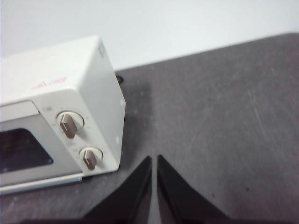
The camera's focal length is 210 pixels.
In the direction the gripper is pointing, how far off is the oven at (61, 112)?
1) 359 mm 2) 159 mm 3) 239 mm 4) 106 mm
2
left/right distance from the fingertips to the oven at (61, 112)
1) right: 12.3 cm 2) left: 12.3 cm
2
